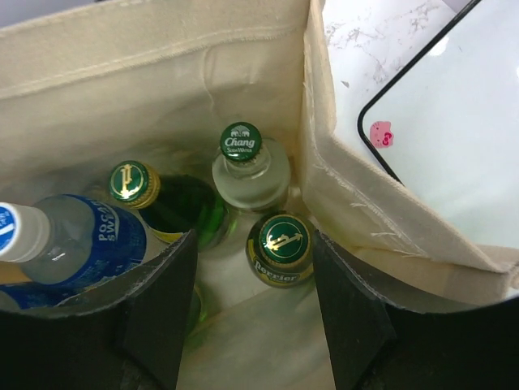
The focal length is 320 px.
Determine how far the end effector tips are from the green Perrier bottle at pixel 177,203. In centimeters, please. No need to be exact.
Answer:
~10 centimeters
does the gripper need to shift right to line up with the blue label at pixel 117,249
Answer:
no
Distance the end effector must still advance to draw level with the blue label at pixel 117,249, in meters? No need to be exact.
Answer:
~0.03 meters
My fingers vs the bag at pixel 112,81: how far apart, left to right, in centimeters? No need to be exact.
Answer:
left: 7 centimeters
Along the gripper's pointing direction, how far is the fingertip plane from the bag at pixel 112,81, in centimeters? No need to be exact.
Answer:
~6 centimeters
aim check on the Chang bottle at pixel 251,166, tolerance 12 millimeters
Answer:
no
